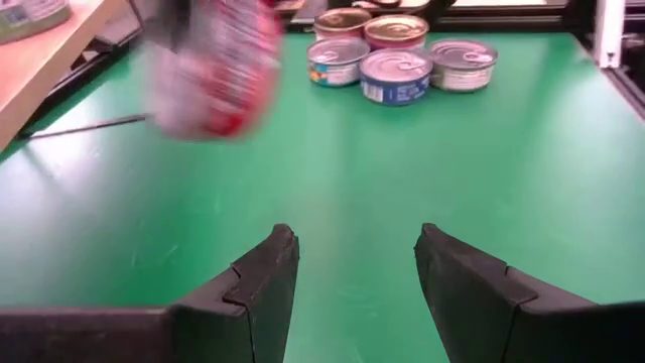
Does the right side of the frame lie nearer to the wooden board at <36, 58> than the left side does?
no
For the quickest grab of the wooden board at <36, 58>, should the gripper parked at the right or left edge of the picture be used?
left
